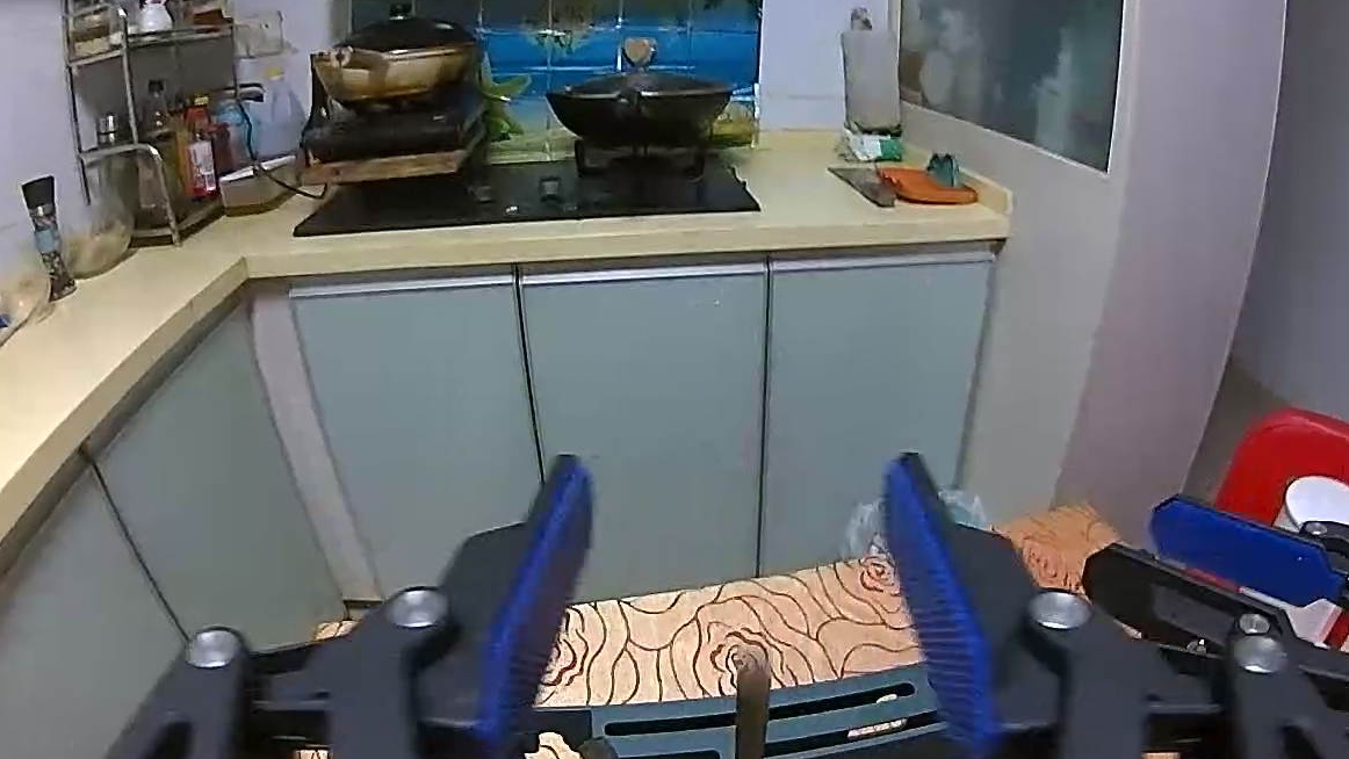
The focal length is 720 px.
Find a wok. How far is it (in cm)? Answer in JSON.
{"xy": [632, 111], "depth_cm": 107.0}
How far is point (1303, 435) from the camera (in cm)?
67.9
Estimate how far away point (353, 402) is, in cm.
101.4
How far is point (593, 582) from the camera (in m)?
1.229
